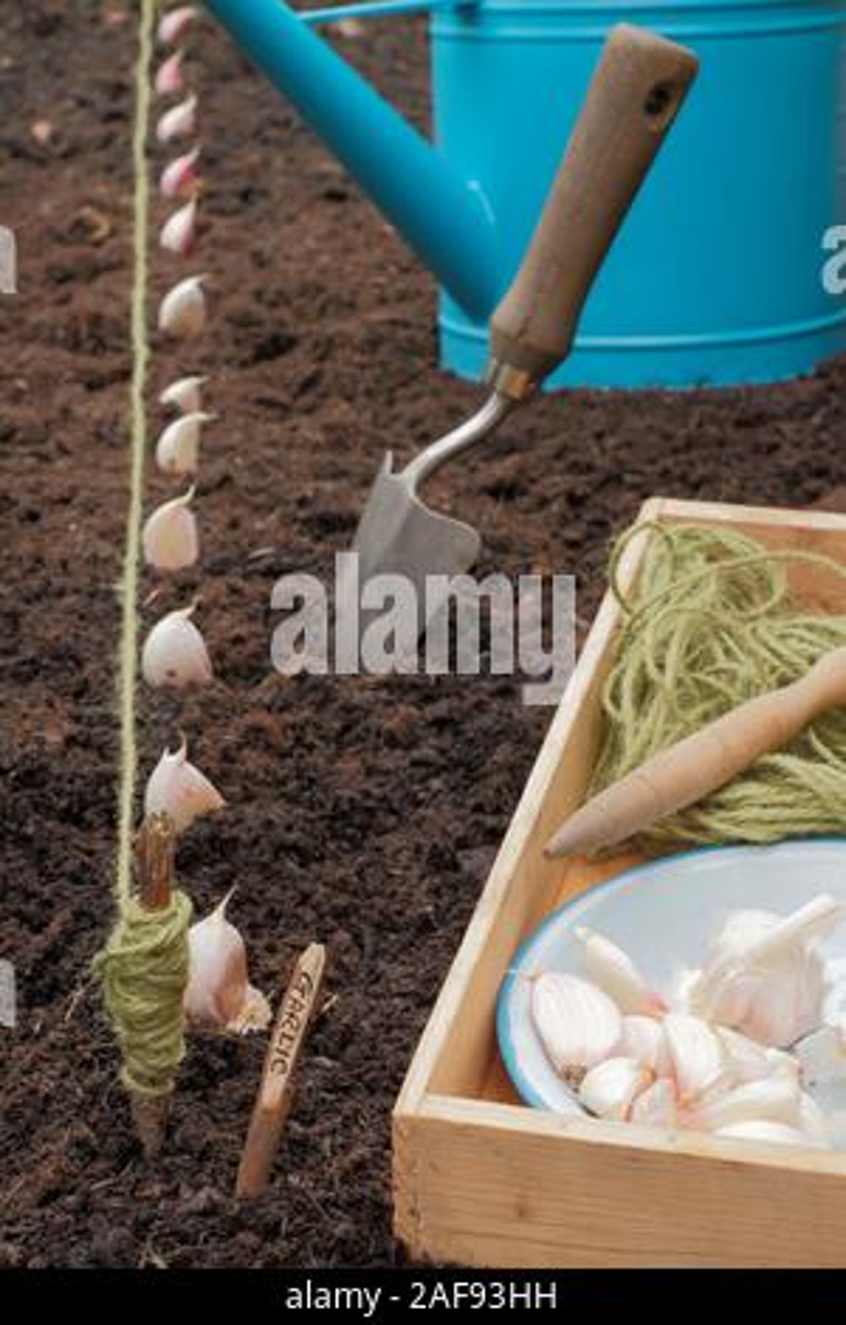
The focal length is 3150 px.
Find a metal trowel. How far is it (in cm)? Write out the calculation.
Position in the image: (531, 308)
Edge pixels: (362, 618), (666, 43)
Span in pixels = sqrt((666 - 362)**2 + (618 - 43)**2) = 650 px
True span ~ 25.8 cm
Distance from the camera = focal length * true span / span in pixels = 3150 * 25.8 / 650 = 125.0 cm
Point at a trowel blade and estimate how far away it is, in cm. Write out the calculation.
Position in the image: (410, 545)
Edge pixels: (376, 480), (441, 604)
Span in pixels = sqrt((441 - 376)**2 + (604 - 480)**2) = 140 px
True span ~ 5.7 cm
Distance from the camera = focal length * true span / span in pixels = 3150 * 5.7 / 140 = 128.2 cm
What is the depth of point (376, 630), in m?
1.29
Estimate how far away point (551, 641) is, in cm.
130.9
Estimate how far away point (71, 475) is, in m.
1.51
